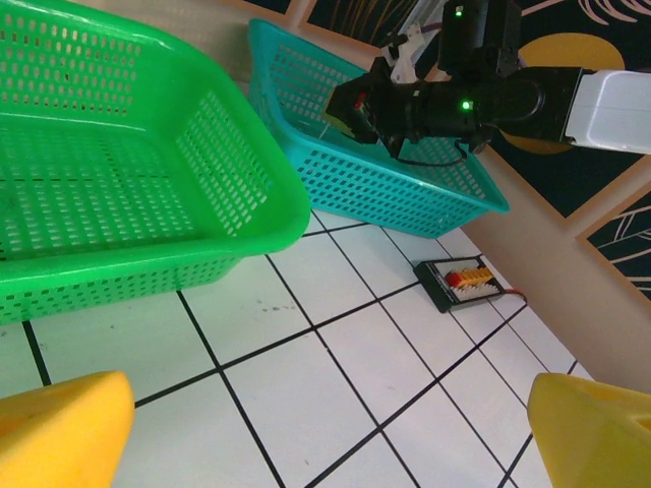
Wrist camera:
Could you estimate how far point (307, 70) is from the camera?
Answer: Around 564 millimeters.
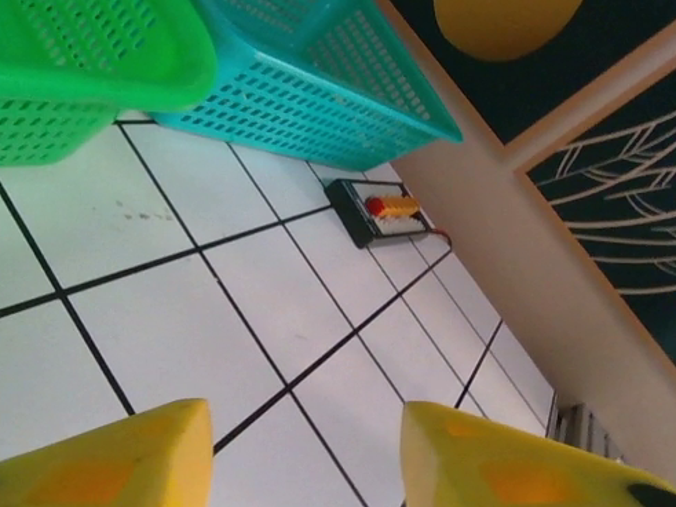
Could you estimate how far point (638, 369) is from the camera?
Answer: Around 679 millimeters.
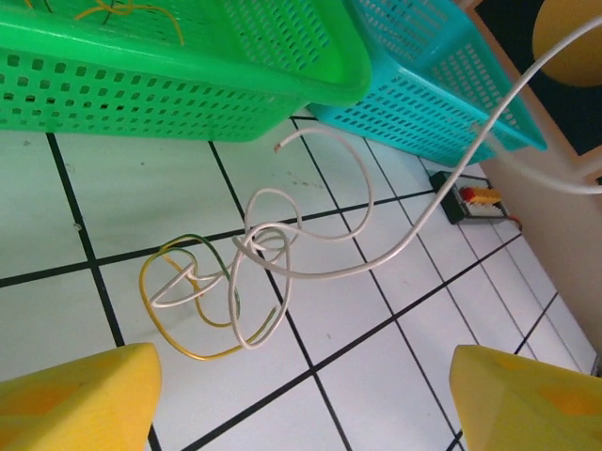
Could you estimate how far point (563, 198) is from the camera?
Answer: Around 590 millimeters.
